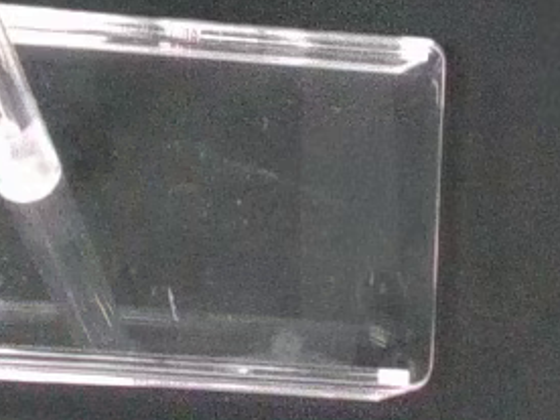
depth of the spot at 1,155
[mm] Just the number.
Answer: 291
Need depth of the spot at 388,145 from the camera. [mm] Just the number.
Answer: 315
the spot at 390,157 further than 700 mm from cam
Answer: No.
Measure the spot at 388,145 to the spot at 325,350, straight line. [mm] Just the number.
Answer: 58
